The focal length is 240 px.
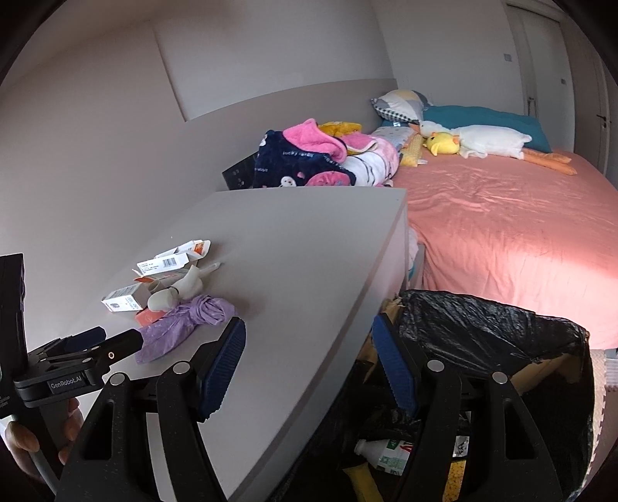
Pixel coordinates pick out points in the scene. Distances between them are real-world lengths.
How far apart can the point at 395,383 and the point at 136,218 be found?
0.573 metres

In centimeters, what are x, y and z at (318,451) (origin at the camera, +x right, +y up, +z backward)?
(1.0, -20.4, -19.2)

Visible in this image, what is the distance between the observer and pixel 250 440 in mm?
132

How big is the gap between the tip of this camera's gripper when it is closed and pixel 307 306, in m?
0.091

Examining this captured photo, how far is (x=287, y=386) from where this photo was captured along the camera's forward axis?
0.533ft

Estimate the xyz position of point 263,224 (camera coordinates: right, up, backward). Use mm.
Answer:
(-72, 55, -366)

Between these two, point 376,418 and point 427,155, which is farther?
point 427,155

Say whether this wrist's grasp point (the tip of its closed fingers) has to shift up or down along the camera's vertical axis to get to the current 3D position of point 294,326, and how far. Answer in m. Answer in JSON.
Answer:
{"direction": "down", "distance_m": 0.023}

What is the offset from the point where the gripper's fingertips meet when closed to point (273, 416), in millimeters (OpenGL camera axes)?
(-27, -79, -16)

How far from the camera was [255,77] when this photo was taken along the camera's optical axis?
61.3cm

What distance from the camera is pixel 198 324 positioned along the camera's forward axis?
9.29 inches

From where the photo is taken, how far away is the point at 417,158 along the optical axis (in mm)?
1090

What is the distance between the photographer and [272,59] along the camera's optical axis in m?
0.648

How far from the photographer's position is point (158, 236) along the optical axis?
487 millimetres

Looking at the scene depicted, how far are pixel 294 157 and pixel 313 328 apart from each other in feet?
1.625

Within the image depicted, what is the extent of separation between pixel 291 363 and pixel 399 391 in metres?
0.120

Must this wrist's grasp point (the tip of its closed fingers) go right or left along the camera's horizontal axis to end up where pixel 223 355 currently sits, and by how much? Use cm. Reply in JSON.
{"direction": "left", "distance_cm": 3.5}

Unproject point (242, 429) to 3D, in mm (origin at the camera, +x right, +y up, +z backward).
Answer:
(-50, -128, -140)

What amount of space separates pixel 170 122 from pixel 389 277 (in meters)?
0.590

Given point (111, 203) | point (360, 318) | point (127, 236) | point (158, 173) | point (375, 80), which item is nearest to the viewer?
point (360, 318)

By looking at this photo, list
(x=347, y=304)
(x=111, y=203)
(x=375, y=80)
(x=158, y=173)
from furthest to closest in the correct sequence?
(x=375, y=80) > (x=158, y=173) > (x=111, y=203) > (x=347, y=304)

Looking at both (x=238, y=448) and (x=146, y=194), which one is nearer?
(x=238, y=448)

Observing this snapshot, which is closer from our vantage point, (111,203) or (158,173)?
(111,203)

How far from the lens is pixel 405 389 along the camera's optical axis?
6.9 centimetres

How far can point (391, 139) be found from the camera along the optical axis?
1137 millimetres

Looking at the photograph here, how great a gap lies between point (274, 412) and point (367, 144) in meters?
0.848

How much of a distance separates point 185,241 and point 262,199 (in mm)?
171
